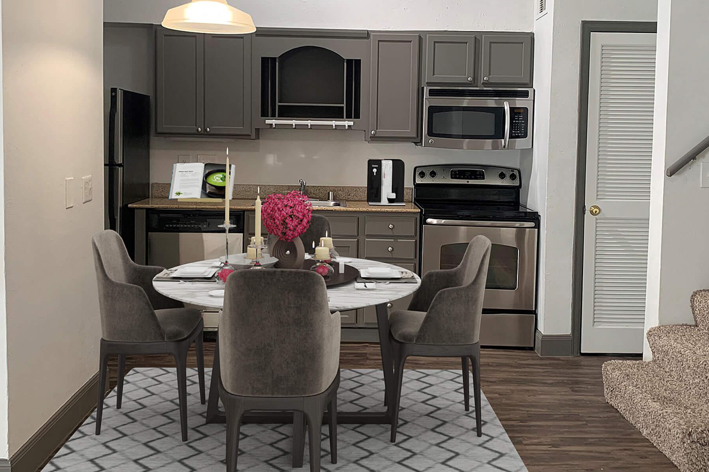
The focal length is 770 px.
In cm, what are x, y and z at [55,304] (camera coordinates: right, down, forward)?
(-130, 30, 342)

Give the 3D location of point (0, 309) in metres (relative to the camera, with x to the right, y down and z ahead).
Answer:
(-1.30, 0.27, 2.88)

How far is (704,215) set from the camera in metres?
3.84

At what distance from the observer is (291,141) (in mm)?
5803

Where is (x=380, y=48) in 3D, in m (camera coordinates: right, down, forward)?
(0.18, -1.32, 5.37)

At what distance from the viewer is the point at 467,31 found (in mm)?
5420

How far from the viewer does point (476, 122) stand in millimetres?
5331

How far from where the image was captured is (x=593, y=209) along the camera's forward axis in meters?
4.96

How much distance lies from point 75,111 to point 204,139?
2.11 metres

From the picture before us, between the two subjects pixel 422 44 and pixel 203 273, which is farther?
pixel 422 44

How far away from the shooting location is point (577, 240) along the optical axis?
5007mm

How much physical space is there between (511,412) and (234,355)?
5.91 feet

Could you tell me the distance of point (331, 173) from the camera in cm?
584

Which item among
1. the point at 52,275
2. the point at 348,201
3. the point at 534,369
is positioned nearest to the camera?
the point at 52,275

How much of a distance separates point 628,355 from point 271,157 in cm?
289

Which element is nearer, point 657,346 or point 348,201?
point 657,346

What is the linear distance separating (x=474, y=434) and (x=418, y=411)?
0.39 meters

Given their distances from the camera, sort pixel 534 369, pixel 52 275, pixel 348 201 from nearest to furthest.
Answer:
1. pixel 52 275
2. pixel 534 369
3. pixel 348 201

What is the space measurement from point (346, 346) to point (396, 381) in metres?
1.75

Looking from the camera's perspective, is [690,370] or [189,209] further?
[189,209]

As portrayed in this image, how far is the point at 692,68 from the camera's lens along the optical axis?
12.4 feet

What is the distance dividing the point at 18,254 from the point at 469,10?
3690 mm

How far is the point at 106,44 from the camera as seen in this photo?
18.5 ft
